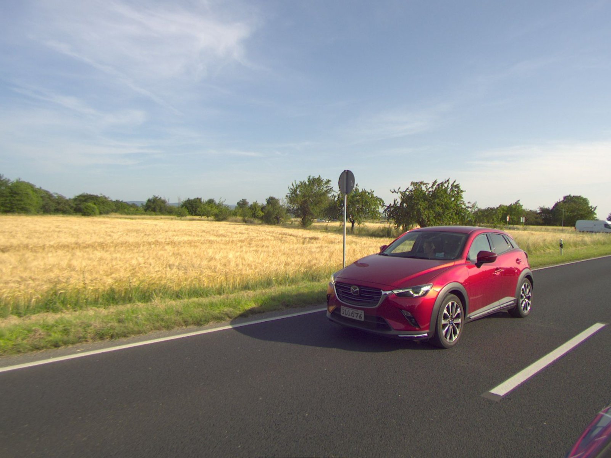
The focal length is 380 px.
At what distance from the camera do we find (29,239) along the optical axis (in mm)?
19236

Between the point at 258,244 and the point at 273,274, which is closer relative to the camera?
the point at 273,274

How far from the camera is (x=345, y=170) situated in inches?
374

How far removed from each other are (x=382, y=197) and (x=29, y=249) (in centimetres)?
3325

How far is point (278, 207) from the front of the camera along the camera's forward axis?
65.4 metres

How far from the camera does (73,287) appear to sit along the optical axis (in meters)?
7.90

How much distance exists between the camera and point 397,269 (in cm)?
508

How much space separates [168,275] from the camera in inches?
377

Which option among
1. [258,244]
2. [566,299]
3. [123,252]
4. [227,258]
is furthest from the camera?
[258,244]

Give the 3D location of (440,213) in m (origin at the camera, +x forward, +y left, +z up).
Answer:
(32.80, -11.72, 1.34)

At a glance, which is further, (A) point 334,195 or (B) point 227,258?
(A) point 334,195

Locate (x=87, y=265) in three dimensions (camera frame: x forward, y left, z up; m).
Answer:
(9.96, 5.71, -0.90)

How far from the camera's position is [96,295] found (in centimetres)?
832

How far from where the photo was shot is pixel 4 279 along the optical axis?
800 cm

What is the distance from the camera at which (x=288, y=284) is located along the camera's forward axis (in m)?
10.9

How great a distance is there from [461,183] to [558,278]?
26152 millimetres

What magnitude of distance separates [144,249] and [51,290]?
8171mm

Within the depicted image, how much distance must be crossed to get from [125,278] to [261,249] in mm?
7106

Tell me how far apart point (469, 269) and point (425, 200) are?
29.5 m

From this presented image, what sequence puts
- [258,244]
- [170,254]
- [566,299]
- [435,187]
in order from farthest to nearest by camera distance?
[435,187]
[258,244]
[170,254]
[566,299]

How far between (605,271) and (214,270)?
13.0 meters

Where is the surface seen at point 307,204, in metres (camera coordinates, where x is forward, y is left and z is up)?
(50.37, -0.30, 3.14)

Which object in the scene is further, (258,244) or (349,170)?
(258,244)
